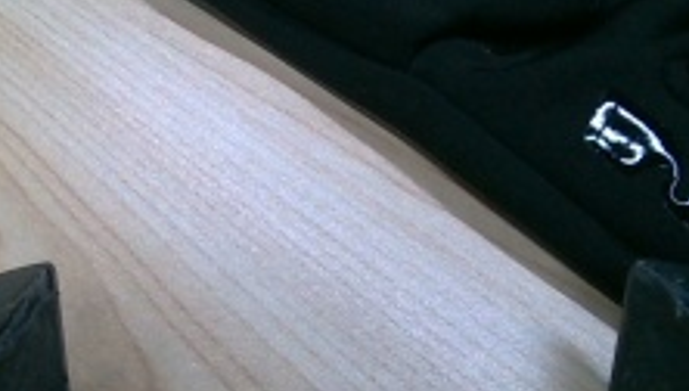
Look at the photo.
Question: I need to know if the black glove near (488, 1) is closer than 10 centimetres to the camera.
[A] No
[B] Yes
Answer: [A] No

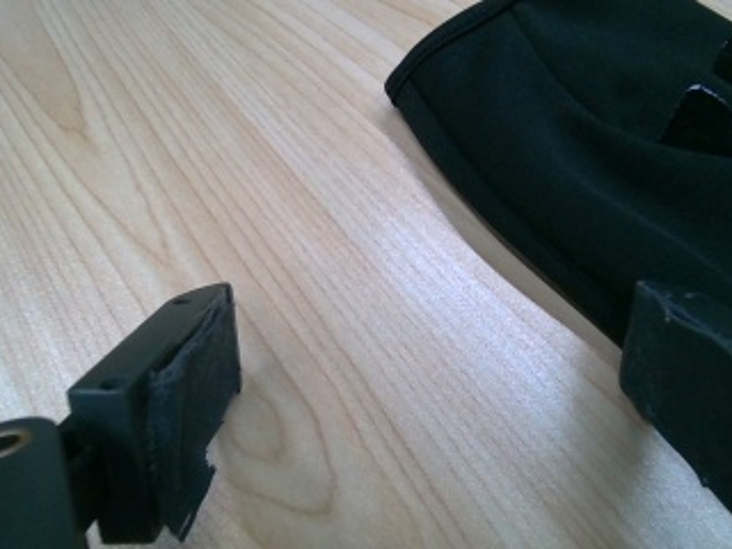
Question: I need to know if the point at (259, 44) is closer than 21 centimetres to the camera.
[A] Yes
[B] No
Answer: [A] Yes

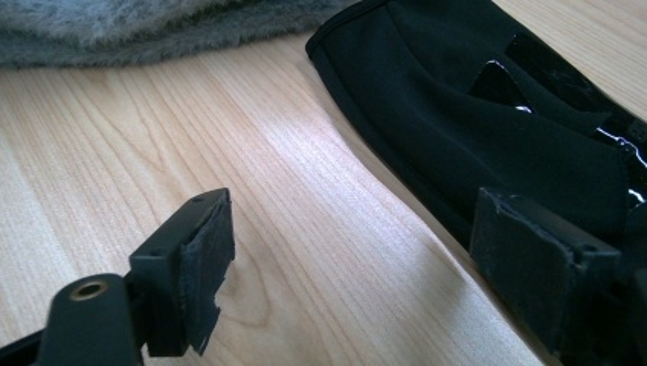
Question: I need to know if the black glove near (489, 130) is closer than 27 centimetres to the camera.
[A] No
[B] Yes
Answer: [B] Yes

